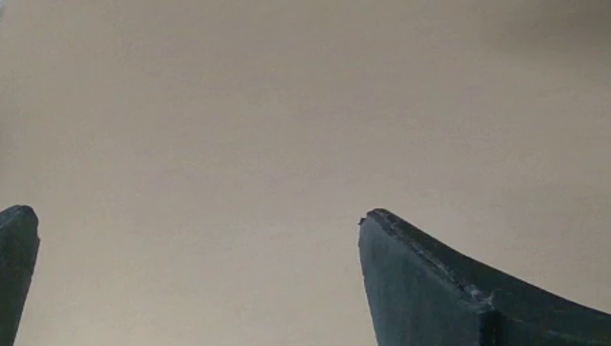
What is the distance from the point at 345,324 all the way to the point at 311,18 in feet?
0.46

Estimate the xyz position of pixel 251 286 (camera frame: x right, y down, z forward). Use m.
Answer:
(-0.028, 0.056, 0.295)

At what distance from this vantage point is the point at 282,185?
0.877ft

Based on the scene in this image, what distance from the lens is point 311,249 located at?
27.3 centimetres

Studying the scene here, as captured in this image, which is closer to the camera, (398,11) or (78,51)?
(398,11)

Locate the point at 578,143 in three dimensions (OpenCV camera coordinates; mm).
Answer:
(91, -10, 214)

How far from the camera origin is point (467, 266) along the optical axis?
10.7 centimetres

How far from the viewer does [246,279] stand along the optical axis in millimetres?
295

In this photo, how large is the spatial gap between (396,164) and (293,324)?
10.0 centimetres

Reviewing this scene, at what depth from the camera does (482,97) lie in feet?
0.72

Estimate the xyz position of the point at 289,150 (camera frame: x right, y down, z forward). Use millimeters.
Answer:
(-8, -10, 260)

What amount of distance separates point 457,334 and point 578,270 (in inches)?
6.05

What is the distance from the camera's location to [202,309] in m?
0.31

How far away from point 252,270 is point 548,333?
22.5 centimetres

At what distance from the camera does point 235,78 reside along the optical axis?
0.26m

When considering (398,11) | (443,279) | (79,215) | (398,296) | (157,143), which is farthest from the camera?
(79,215)

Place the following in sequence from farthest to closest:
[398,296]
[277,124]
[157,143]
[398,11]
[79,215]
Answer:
[79,215] → [157,143] → [277,124] → [398,11] → [398,296]

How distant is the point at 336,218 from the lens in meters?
0.26

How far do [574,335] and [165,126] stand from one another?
0.777 feet

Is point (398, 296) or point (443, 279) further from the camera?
point (398, 296)

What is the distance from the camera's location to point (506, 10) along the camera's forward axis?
208 mm

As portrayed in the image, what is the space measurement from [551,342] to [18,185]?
1.128 ft
